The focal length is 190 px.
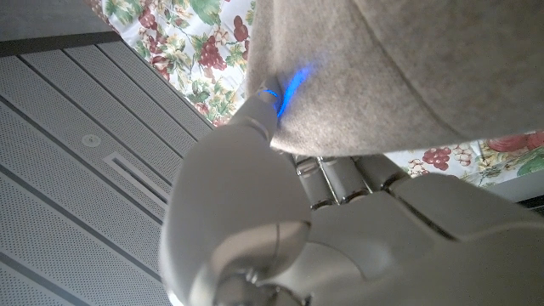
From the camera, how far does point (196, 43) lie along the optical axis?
1.838ft

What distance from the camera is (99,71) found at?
121.8 centimetres

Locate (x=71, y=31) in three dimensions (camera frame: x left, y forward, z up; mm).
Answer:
(1296, 1214, 773)

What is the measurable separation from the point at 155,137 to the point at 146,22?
2.739ft

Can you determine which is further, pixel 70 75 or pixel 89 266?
pixel 70 75

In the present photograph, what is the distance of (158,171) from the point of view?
3.859 feet

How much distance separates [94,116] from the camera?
108.5 cm

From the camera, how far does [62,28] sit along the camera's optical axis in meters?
1.157

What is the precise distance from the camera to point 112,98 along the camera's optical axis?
47.12 inches

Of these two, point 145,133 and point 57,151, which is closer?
point 57,151

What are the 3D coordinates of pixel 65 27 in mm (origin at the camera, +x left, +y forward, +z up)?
(1285, 1169, 769)

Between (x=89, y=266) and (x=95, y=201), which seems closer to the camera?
(x=89, y=266)

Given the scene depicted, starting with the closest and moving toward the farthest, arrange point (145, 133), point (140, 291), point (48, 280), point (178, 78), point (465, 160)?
point (465, 160), point (178, 78), point (48, 280), point (140, 291), point (145, 133)

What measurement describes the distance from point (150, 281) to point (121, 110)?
0.959 meters

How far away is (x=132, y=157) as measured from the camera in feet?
3.660

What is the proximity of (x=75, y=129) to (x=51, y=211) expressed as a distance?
411mm

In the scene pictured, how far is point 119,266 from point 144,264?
0.100 m

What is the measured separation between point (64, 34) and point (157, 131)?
0.759 meters

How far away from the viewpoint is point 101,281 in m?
0.811

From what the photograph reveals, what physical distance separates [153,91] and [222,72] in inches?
45.01

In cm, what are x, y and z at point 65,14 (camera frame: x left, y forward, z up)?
(123.9, 112.7, 81.6)

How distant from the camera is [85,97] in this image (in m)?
1.099

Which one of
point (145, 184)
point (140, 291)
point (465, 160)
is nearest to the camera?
point (465, 160)
